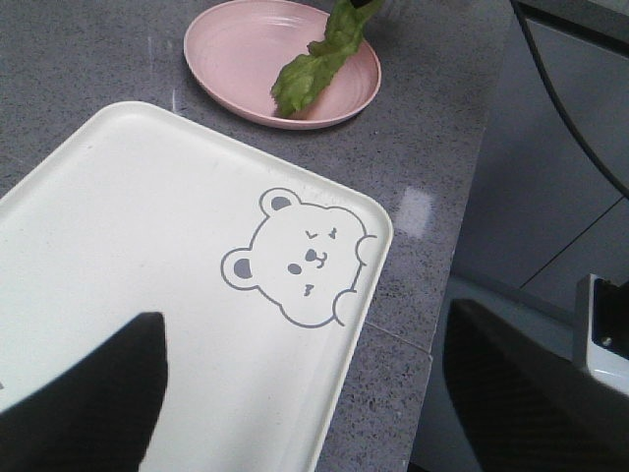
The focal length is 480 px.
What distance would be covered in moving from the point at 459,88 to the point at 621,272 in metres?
0.85

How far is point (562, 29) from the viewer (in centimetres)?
80.8

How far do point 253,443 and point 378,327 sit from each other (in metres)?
0.12

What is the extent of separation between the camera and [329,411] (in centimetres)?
30.1

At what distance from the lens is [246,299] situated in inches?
13.60

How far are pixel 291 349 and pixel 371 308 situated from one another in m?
0.07

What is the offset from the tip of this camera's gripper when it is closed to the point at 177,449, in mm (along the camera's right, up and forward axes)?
(-72, -104, 161)

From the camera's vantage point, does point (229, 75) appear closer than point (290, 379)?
No

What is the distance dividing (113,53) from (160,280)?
10.47 inches

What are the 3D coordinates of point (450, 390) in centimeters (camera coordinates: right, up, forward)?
(3.3, -3.9, 11.0)

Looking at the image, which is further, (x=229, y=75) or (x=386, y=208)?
(x=229, y=75)

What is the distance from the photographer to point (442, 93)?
1.789 ft

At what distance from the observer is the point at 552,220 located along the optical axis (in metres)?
1.10

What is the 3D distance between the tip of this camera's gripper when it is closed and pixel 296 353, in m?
0.22

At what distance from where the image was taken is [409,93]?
53.4 centimetres

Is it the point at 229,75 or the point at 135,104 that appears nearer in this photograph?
the point at 135,104

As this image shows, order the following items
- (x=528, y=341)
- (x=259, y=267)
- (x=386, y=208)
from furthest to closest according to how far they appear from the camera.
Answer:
1. (x=386, y=208)
2. (x=259, y=267)
3. (x=528, y=341)

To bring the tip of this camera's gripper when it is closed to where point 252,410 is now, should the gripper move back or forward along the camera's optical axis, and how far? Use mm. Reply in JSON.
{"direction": "forward", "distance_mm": 181}

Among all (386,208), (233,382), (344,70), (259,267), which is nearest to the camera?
(233,382)

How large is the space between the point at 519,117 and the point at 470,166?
559 millimetres

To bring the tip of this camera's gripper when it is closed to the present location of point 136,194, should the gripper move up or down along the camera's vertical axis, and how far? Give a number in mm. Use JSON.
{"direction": "up", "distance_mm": 47}

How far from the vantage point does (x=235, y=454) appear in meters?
0.28

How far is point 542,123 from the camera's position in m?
0.94

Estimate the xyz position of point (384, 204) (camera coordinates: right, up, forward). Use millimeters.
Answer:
(73, 11, 430)

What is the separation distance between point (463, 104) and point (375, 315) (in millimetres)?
294

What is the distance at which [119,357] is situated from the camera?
91mm

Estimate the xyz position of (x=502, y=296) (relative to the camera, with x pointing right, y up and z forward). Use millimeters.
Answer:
(556, -223, 1358)
